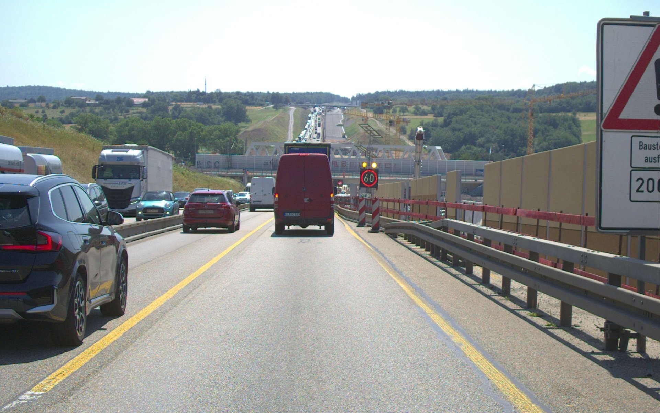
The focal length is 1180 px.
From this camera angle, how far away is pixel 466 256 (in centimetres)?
2321

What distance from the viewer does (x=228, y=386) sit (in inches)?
360

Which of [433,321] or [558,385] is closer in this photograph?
[558,385]

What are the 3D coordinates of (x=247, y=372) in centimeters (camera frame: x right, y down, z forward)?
(-66, 138, 963)

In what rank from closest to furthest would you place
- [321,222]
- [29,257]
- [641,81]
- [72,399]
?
[72,399]
[29,257]
[641,81]
[321,222]

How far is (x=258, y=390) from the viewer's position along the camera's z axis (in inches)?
352

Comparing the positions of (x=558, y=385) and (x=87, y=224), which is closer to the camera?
(x=558, y=385)

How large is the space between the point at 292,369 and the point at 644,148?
3957mm

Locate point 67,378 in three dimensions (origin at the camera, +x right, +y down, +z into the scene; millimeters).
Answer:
(-2065, 1385, 9350)

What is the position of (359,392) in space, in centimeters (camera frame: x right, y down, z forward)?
(23, 141, 881)

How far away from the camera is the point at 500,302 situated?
16.0 metres

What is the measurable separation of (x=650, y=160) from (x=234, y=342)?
4337mm

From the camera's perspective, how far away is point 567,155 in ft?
123

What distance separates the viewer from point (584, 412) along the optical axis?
8.17m

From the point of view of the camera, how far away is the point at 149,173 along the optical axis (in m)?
66.2

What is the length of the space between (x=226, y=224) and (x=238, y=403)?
31849 mm

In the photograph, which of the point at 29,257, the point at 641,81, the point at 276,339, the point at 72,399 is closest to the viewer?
the point at 72,399

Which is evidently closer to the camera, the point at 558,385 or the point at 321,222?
the point at 558,385

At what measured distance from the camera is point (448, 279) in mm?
19887

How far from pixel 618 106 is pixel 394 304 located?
5438 millimetres

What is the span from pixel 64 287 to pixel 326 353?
8.00ft

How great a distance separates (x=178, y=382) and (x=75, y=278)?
73.5 inches

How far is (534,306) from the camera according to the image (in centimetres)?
1548
